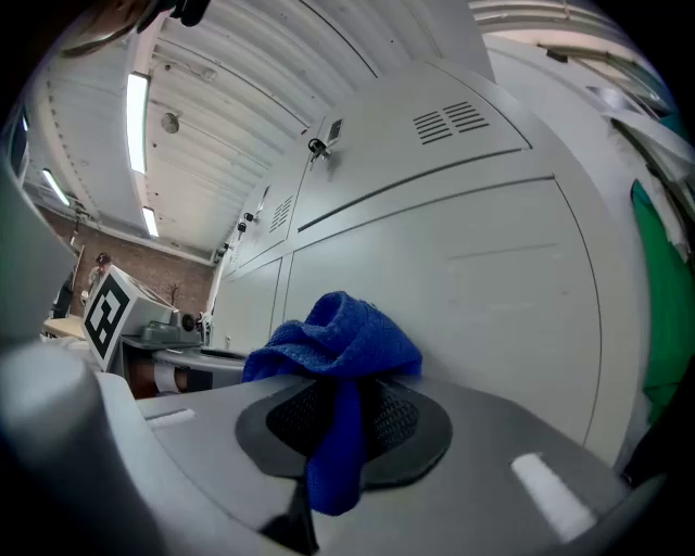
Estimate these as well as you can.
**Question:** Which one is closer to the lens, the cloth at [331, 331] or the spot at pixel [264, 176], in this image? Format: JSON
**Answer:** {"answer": "cloth at [331, 331]"}

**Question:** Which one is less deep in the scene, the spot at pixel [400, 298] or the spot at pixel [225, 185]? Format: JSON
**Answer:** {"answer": "spot at pixel [400, 298]"}

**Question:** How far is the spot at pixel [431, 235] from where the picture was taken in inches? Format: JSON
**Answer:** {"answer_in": 3.9}

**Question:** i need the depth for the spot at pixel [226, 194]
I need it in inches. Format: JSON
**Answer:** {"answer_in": 76.0}

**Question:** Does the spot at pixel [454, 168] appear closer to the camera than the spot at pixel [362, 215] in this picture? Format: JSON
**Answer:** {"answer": true}

